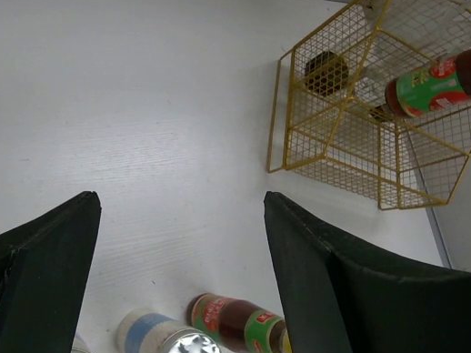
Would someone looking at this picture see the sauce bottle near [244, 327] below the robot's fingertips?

Yes.

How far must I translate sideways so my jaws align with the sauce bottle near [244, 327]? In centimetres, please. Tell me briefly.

Close to 5.3 centimeters right.

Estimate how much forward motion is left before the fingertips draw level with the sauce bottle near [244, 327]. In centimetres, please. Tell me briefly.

0.8 centimeters more.

